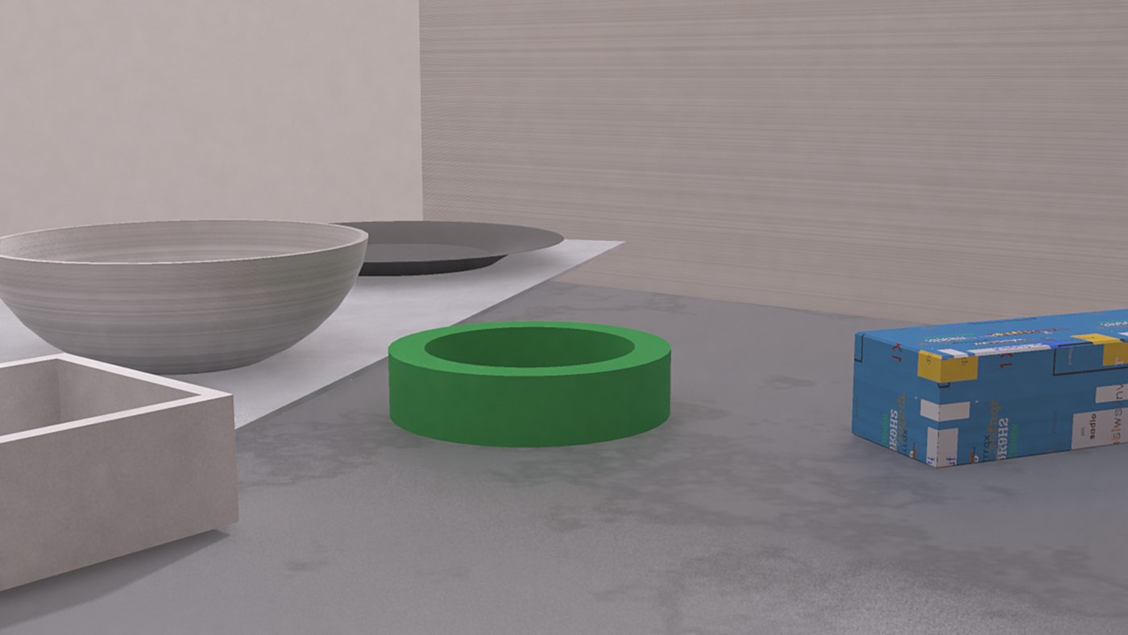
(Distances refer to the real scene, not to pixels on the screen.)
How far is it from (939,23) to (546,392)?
1.953 feet

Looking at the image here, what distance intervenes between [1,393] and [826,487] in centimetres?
24.2

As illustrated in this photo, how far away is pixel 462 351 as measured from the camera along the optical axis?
1.747 feet

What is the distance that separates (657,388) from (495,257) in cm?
37.7

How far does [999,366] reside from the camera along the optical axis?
17.15 inches

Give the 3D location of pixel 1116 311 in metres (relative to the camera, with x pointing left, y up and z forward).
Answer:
(-0.200, 0.002, 0.506)

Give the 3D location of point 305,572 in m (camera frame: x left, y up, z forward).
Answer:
(0.064, -0.063, 0.344)

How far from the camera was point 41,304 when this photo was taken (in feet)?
1.713

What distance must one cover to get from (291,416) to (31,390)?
108 mm

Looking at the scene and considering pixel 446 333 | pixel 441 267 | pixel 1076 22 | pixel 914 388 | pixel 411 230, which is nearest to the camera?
pixel 914 388

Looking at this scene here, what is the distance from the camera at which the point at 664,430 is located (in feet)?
1.574

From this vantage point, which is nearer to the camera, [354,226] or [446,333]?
[446,333]

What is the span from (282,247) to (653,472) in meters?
0.280

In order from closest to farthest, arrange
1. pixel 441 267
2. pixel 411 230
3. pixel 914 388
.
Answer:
pixel 914 388 < pixel 441 267 < pixel 411 230

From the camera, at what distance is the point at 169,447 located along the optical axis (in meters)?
0.356

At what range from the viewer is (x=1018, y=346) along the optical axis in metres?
0.443

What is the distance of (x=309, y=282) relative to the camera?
21.29 inches

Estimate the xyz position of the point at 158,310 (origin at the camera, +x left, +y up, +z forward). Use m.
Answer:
(0.149, 0.003, 0.514)

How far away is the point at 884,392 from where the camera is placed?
45.5cm

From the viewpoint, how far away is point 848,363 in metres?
0.591

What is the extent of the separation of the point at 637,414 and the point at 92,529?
0.193 meters
